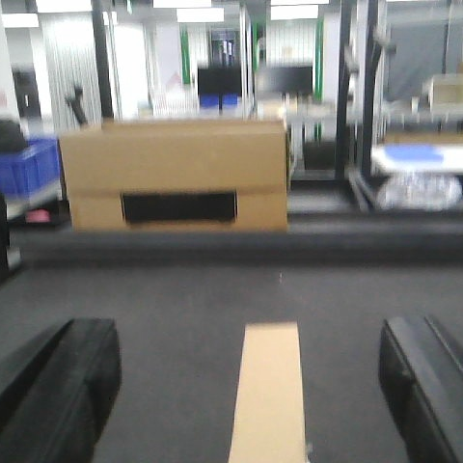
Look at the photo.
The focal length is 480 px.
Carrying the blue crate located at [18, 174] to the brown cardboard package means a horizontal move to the right in the frame.
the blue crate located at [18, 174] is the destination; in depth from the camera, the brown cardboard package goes farther
